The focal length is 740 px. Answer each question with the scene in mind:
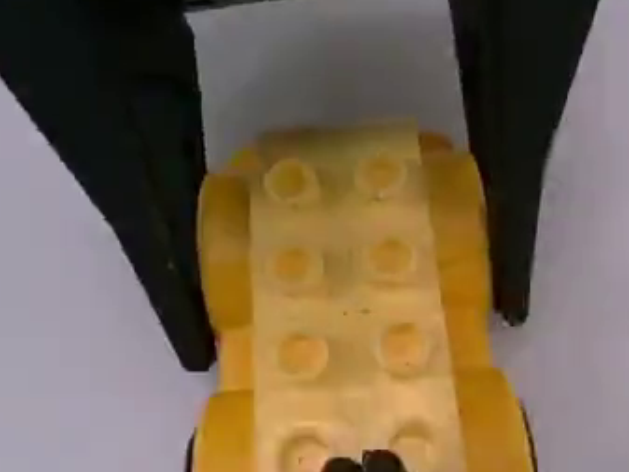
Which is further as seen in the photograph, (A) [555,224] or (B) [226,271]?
(A) [555,224]

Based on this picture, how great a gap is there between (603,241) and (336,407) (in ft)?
0.274

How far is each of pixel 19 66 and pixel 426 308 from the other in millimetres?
74

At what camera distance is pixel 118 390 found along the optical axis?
0.536 feet

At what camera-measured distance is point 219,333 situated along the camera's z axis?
0.137 metres

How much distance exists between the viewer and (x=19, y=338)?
0.564ft

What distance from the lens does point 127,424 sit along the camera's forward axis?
160 millimetres

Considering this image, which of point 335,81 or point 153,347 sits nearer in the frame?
point 153,347

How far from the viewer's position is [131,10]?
130 mm

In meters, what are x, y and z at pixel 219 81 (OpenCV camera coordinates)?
(-0.025, -0.042, 0.198)

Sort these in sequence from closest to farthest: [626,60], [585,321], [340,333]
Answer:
[340,333] → [585,321] → [626,60]

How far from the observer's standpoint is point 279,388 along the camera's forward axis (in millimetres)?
120

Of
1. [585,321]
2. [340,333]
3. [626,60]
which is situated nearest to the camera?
[340,333]

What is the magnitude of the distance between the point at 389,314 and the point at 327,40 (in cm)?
10.4

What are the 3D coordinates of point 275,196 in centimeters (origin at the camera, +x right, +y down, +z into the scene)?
(-0.7, -0.7, 13.0)

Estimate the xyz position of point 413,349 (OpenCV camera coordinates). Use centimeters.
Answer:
(1.6, 1.8, 11.8)

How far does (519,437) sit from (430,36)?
11.9 cm

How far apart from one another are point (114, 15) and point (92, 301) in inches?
2.98

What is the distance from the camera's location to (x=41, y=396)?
16.5 cm

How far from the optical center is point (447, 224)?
12.8cm

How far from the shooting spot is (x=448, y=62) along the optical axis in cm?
19.2

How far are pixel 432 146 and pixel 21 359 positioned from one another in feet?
0.341
